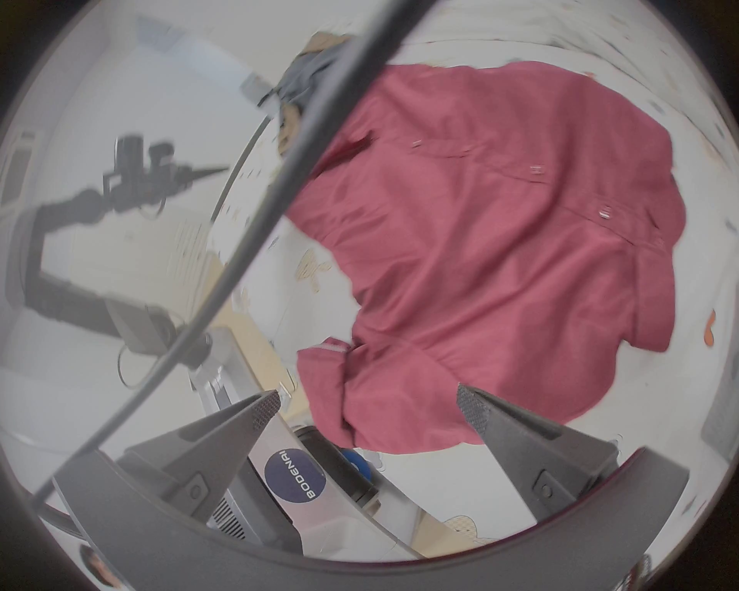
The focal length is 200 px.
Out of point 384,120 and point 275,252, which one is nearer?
point 384,120

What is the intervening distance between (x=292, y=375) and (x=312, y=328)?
98mm

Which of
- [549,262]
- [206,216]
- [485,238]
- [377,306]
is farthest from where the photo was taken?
[206,216]

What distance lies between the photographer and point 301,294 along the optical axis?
0.329m

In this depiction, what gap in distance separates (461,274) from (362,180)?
0.218 meters

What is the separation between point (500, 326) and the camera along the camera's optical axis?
142 mm

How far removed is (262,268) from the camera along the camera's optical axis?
1.379 feet

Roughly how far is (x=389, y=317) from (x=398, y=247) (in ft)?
0.274

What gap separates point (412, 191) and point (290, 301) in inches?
10.45

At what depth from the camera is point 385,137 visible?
0.902 ft

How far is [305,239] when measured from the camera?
0.350 meters

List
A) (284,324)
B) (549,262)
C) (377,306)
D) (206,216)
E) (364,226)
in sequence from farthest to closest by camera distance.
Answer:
1. (206,216)
2. (284,324)
3. (364,226)
4. (377,306)
5. (549,262)

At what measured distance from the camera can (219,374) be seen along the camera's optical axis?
332 millimetres

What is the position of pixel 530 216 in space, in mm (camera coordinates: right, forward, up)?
(148, 143, 72)

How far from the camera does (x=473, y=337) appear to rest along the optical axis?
0.155m

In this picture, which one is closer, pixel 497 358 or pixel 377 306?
pixel 497 358

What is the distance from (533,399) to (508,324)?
60 millimetres

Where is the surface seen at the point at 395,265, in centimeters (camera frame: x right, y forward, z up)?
(3.1, 22.4, 3.5)

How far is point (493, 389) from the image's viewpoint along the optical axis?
0.418 feet

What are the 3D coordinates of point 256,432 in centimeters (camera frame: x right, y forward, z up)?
(-4.6, 6.6, -5.6)

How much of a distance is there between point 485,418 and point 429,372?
9.6cm

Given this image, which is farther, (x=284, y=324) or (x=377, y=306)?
(x=284, y=324)

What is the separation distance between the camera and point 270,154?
1.956ft
